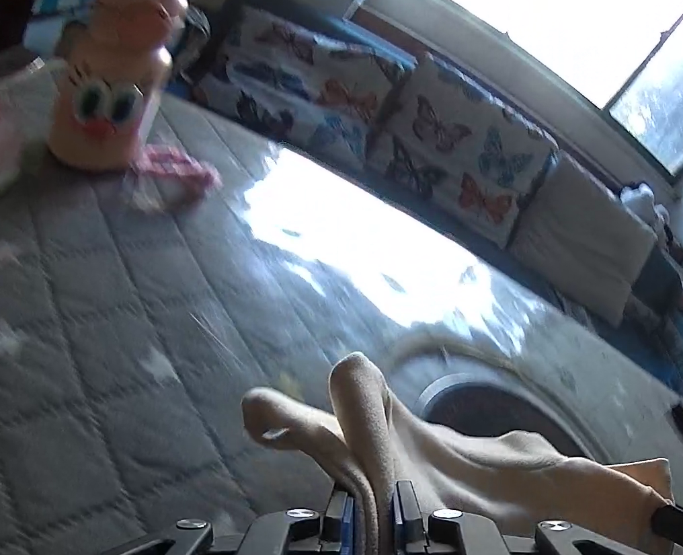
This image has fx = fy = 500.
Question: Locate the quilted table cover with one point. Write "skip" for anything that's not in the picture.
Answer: (54, 329)

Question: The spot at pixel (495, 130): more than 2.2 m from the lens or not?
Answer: No

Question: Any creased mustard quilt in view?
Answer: No

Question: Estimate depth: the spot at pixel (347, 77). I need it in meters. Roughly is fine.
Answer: 1.6 m

